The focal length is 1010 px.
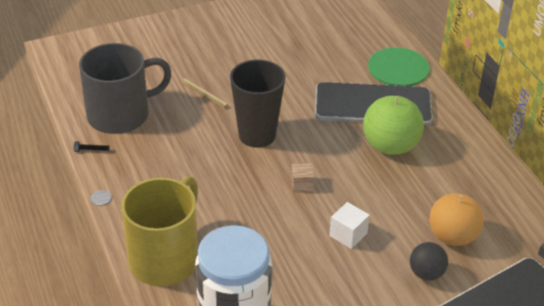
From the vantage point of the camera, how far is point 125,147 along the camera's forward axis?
4.228ft

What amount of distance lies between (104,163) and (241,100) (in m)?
0.191

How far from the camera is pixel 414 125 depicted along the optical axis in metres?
1.246

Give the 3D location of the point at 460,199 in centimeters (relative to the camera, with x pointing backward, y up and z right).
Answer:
(-114.2, -5.2, 21.2)

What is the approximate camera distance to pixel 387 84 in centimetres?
139.0

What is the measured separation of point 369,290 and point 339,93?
1.094ft

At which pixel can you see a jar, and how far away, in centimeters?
[234,288], 98.7 centimeters

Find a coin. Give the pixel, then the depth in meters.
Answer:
[101,198], 1.218 meters

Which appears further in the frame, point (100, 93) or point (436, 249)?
point (100, 93)

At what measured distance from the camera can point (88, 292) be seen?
1991mm

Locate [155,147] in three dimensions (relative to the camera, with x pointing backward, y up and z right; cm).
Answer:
(-129.0, 0.7, -14.9)

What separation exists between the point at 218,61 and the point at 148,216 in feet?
1.128

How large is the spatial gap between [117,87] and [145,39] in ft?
0.718

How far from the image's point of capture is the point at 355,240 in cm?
116.6

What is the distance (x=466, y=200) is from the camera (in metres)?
1.150

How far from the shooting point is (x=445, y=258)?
3.653 feet

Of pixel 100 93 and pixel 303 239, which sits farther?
pixel 100 93

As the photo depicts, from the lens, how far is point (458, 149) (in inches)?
50.98

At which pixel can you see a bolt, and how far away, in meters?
(90, 147), 1.275 meters
